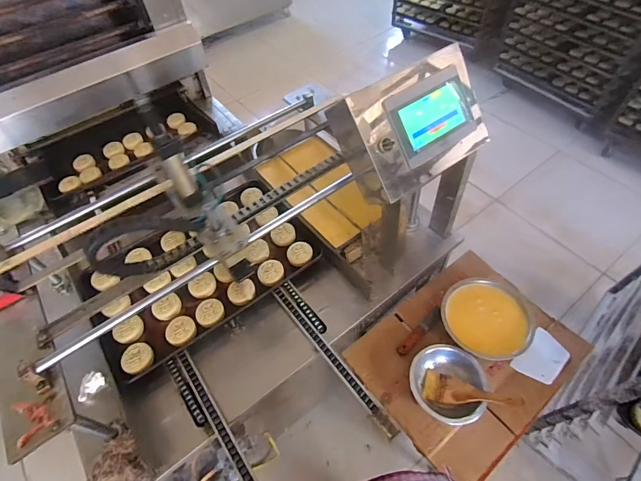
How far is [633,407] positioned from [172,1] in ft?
5.958

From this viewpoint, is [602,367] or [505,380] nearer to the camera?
[505,380]

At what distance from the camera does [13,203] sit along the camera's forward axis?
4.072 feet

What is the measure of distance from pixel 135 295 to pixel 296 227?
47.3cm

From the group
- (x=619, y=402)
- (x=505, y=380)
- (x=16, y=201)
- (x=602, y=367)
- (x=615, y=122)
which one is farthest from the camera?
(x=615, y=122)

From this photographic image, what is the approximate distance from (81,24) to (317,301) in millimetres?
1345

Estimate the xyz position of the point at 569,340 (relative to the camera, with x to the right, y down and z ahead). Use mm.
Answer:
(684, 275, 999)

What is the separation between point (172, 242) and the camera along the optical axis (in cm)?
107.7

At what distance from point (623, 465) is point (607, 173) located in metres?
1.555

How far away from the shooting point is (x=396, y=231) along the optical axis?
0.855 metres

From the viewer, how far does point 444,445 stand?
0.858m

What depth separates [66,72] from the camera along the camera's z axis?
1.256 m

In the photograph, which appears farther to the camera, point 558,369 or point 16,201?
point 16,201

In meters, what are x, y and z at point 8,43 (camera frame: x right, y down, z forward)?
(-1.050, -0.661, 1.221)

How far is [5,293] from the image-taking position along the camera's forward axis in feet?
2.504

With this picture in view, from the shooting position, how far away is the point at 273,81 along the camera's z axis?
2686mm

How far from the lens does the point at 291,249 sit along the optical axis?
1.029 m

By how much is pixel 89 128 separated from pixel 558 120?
8.478ft

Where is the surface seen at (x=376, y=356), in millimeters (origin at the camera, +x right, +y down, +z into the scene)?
(157, 325, 1019)

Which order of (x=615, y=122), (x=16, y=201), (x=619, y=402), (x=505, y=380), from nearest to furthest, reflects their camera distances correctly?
1. (x=619, y=402)
2. (x=505, y=380)
3. (x=16, y=201)
4. (x=615, y=122)

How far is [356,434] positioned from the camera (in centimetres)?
135.3

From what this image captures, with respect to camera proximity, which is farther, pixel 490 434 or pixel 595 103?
pixel 595 103

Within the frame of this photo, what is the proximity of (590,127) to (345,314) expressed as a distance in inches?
83.32
